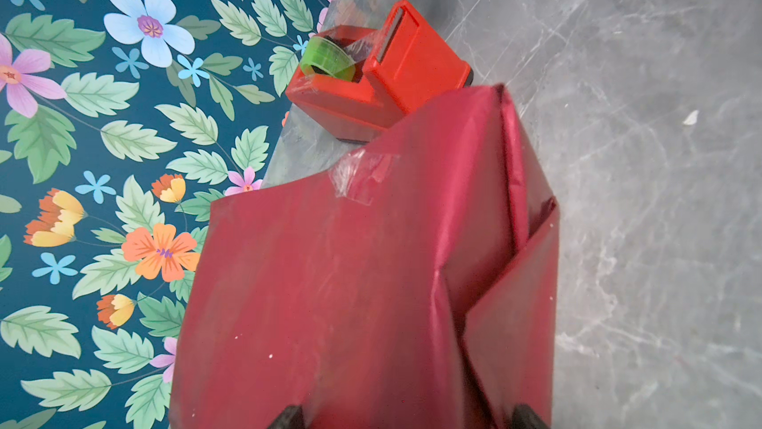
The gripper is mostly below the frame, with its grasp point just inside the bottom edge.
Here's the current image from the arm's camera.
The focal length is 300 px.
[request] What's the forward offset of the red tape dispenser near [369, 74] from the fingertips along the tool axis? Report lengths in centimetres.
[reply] 13.6 centimetres
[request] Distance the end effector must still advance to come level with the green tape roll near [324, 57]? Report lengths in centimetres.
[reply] 19.5 centimetres
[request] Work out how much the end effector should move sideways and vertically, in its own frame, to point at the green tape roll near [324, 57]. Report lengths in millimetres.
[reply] 60 millimetres to the left, 109 millimetres up
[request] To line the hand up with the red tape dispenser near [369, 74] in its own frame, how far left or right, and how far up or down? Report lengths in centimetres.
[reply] 2.2 centimetres to the left, 9.6 centimetres up
